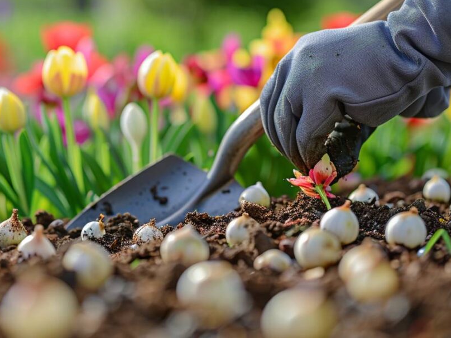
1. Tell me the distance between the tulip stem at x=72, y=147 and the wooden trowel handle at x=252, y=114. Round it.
around 20cm
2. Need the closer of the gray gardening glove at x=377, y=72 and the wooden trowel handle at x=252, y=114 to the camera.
the gray gardening glove
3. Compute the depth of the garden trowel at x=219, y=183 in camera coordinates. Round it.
around 95cm
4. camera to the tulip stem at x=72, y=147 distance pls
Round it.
around 101cm
